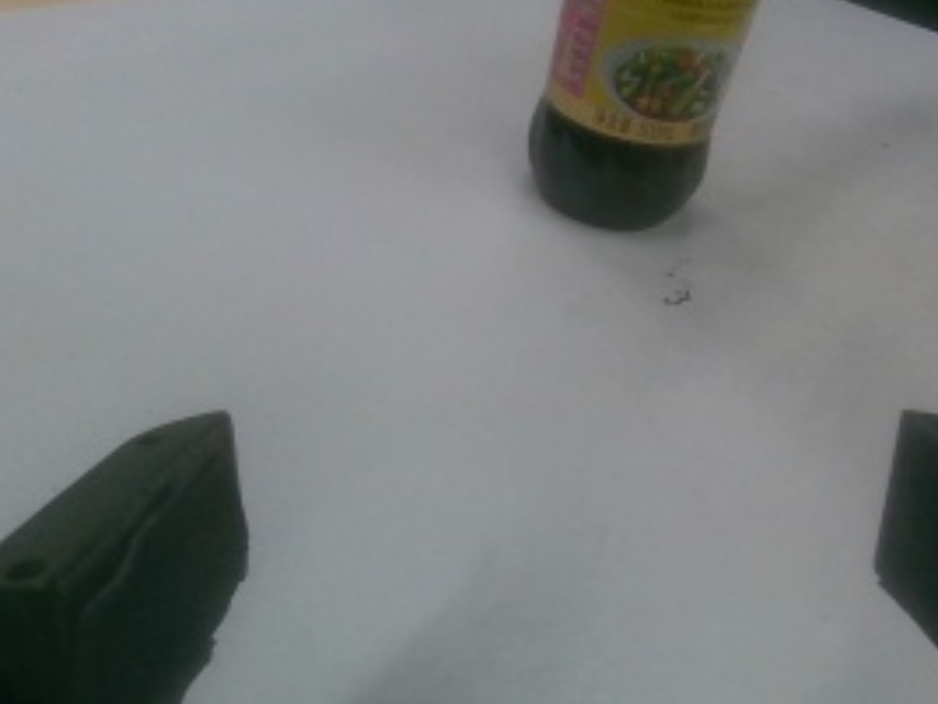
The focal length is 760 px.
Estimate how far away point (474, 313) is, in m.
0.232
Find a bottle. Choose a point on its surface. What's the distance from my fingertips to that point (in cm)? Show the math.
Where the fingertips would meet: pixel (551, 453), depth ≈ 11.4 cm
Bottle: pixel (649, 43), depth ≈ 22.6 cm
Forward = object depth - fingertip depth = 22.6 - 11.4 = 11.2 cm
Right of the fingertips ≈ 3.9 cm
Down from the fingertips ≈ -11.5 cm
Total distance = √(forward² + right² + down²) = √(11.2² + 3.9² + (-11.5)²) = 16.5 cm
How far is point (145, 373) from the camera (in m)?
0.195
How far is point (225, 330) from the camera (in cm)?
21.0
